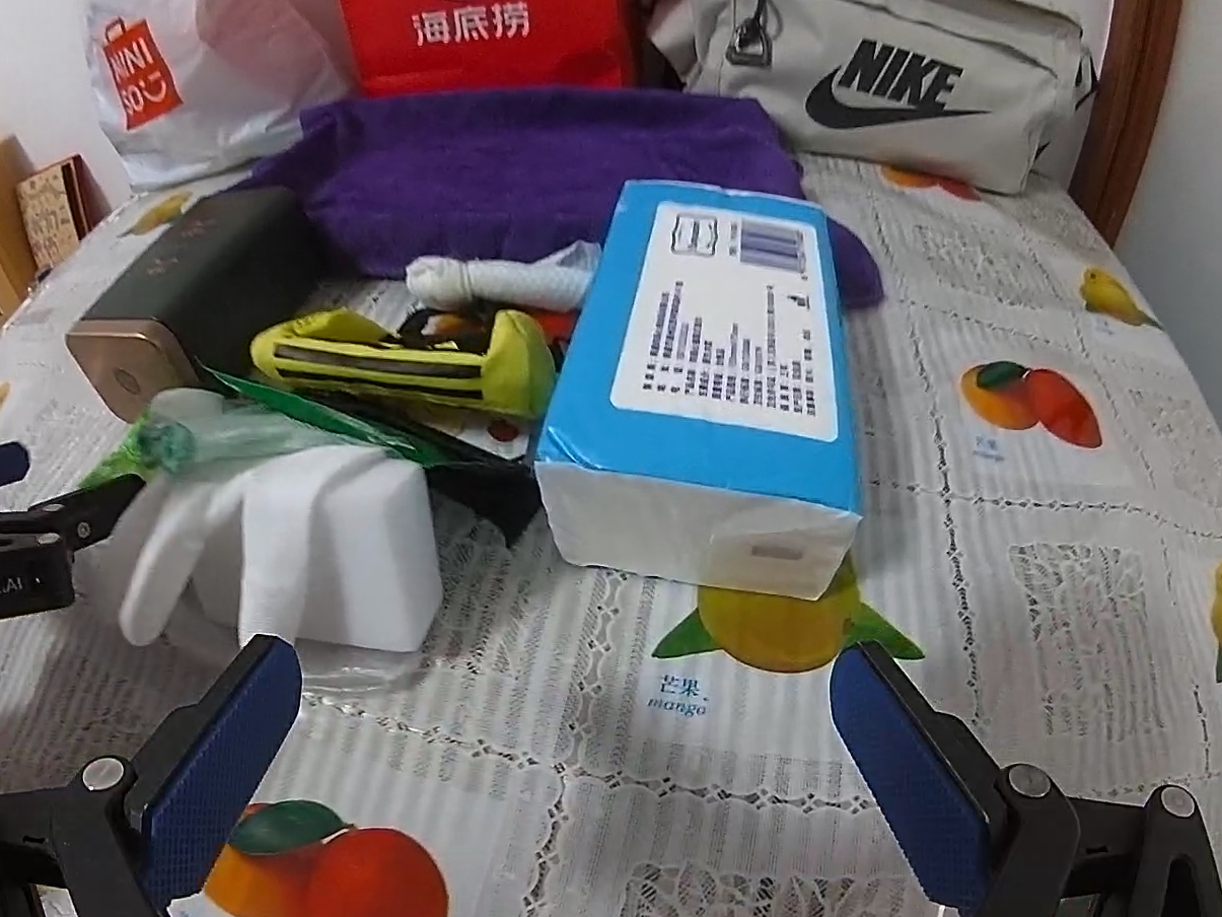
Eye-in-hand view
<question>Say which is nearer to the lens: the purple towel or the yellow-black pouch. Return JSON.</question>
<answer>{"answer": "yellow-black pouch"}</answer>
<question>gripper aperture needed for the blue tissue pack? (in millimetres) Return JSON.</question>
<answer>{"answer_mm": 85}</answer>
